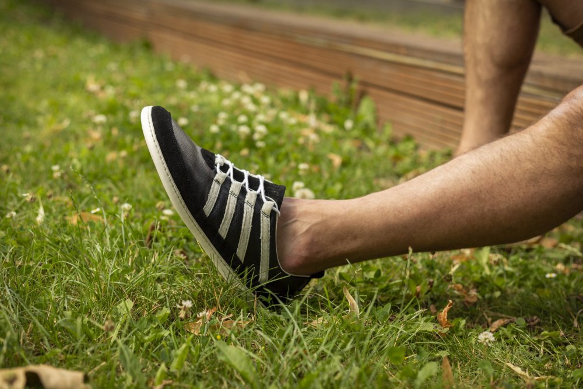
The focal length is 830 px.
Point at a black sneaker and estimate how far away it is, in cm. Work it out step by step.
Location: (222, 208)
Opposite edges: (143, 108), (292, 295)
Span in pixels = √((292 − 143)² + (295 − 108)²) = 239 px
Actual span ≈ 28.1 cm
Distance = focal length × actual span ÷ span in pixels = 830 × 28.1 ÷ 239 = 97.6 cm
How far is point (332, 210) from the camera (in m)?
0.975
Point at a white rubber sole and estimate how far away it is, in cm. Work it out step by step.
Location: (180, 202)
Opposite edges: (141, 109), (243, 290)
Span in pixels = √((243 − 141)² + (290 − 109)²) = 208 px
Actual span ≈ 24.0 cm
Distance = focal length × actual span ÷ span in pixels = 830 × 24.0 ÷ 208 = 95.8 cm
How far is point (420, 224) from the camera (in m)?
0.953
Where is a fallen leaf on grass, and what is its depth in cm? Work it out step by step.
Location: (216, 326)
Opposite edges: (184, 325), (252, 321)
Span in pixels = √((252 − 184)² + (325 − 321)²) = 68 px
Actual span ≈ 7.6 cm
Distance = focal length × actual span ÷ span in pixels = 830 × 7.6 ÷ 68 = 92.8 cm
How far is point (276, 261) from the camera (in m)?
0.974
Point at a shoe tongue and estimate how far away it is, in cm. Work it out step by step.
Location: (254, 182)
Opposite edges: (202, 150), (283, 197)
Span in pixels = √((283 − 202)² + (197 − 150)²) = 94 px
Actual span ≈ 11.2 cm
Distance = focal length × actual span ÷ span in pixels = 830 × 11.2 ÷ 94 = 98.9 cm
